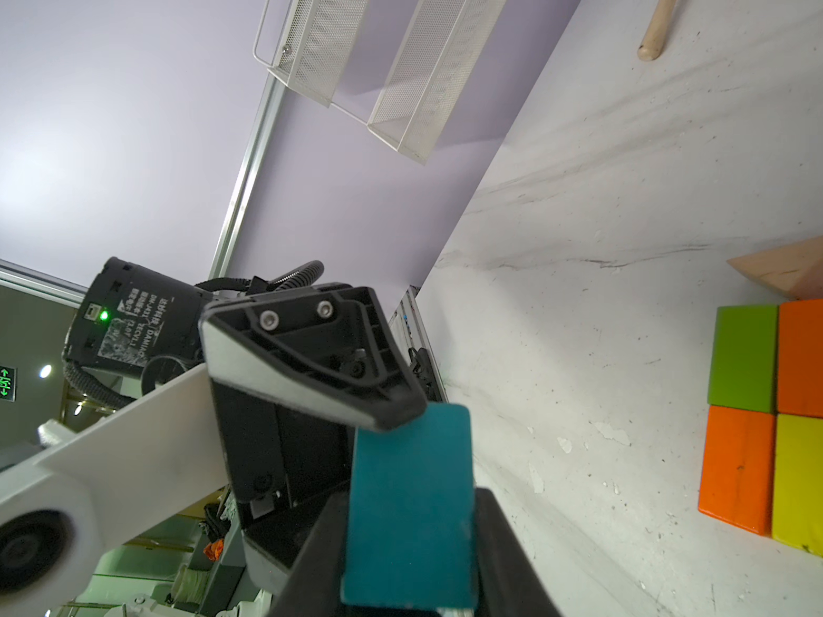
How far does the tan triangle at [805, 267] sit from the green block at [741, 358]? In cm, please. Leave out the unit.

5.7

Check the length of the green block. In cm, please. Leave out the unit.

6.0

Guess how far the green block is from the lens. In cm, please. Leave out the unit.

21.4

